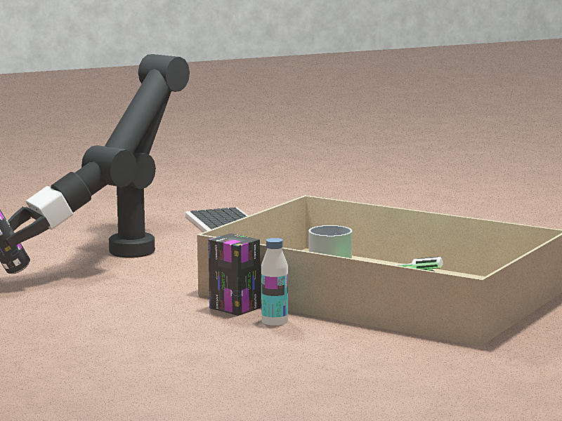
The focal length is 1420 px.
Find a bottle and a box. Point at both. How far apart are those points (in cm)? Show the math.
Bottle: at (274, 284), depth ≈ 256.5 cm
Box: at (234, 274), depth ≈ 262.6 cm
Gap in the image plane ≈ 7.6 cm
Depth gap = 262.6 - 256.5 = 6.1 cm
Distance = √(gap in the image plane² + depth gap²) = √(7.6² + 6.1²) = 9.7 cm
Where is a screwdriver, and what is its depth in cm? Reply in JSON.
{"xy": [425, 263], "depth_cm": 279.9}
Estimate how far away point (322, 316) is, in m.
2.63
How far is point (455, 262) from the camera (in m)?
2.90
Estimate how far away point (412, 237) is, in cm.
294.8
